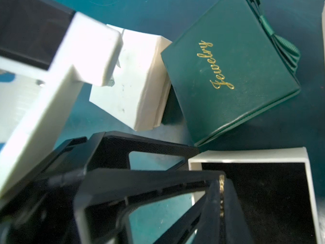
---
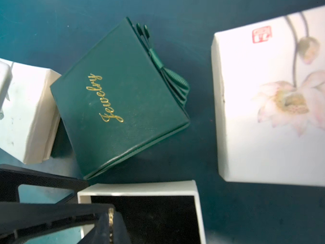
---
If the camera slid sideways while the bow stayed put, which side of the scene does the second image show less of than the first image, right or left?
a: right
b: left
b
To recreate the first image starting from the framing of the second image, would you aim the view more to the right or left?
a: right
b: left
b
